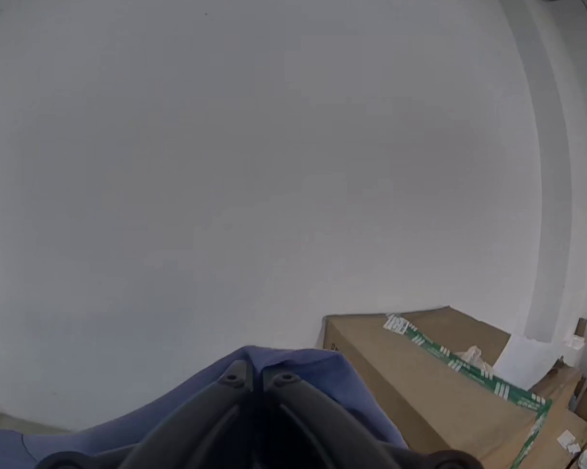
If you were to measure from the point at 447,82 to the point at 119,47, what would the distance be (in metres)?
1.18

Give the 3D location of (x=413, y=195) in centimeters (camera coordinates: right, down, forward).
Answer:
(40.8, -13.5, 87.5)

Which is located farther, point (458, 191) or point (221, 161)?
point (458, 191)

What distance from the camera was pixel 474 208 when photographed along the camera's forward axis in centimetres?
96.7

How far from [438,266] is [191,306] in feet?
2.84

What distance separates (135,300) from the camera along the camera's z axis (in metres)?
0.67

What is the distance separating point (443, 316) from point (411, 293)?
0.15m

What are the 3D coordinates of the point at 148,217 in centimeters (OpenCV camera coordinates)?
(-39.0, -4.9, 66.4)

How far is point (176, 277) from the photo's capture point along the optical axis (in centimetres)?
69.6

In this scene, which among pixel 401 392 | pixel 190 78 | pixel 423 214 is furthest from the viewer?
pixel 423 214

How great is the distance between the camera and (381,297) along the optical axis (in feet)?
2.87

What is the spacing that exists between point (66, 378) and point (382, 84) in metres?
1.46

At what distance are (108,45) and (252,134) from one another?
0.57 meters

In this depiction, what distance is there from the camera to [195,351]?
0.72m

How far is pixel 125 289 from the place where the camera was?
65.5 centimetres

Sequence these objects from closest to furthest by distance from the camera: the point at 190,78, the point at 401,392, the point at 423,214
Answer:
the point at 401,392, the point at 190,78, the point at 423,214

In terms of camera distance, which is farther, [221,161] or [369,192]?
[369,192]

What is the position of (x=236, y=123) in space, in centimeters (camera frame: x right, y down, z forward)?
(-15.2, -31.1, 71.1)

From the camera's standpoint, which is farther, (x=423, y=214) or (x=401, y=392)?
(x=423, y=214)

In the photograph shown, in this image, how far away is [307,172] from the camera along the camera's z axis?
774mm

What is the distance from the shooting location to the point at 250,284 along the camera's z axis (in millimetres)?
755

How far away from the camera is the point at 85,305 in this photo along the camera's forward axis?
2.033 feet

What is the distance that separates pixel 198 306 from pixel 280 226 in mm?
326
